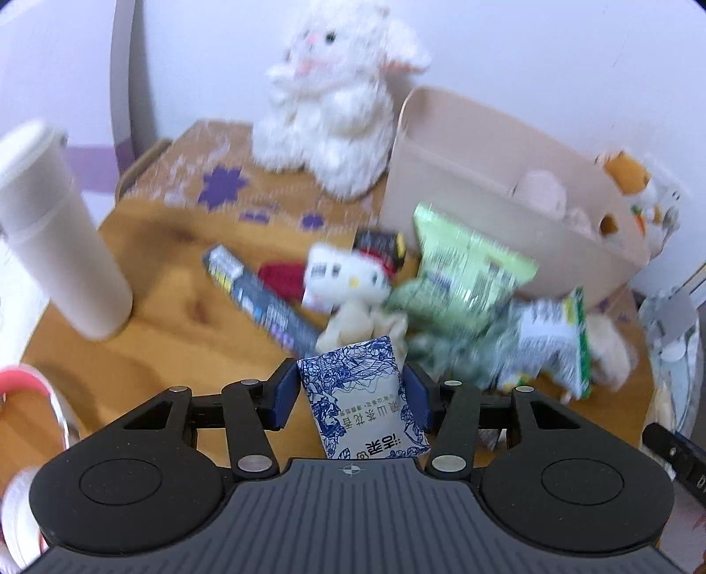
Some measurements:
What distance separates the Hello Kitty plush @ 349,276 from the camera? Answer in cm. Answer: 25.1
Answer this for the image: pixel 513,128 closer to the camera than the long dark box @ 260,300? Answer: Nope.
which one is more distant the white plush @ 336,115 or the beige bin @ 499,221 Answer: white plush
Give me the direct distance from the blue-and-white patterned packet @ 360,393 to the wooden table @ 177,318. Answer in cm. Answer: 20.3
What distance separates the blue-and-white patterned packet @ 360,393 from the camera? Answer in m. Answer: 0.130
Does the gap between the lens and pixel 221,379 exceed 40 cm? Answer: Nope.
